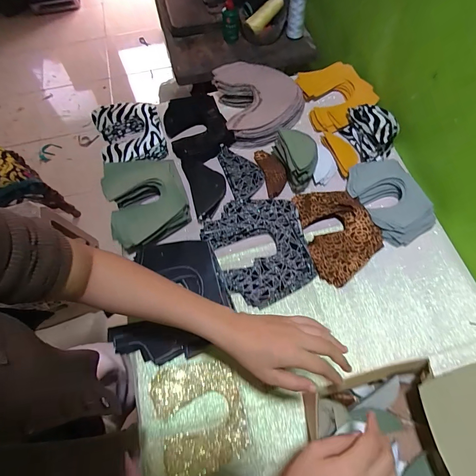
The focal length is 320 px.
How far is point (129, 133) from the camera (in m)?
0.67
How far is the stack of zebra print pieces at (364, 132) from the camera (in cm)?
67.2
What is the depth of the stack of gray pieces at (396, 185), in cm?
61.9
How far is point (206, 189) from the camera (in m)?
0.63
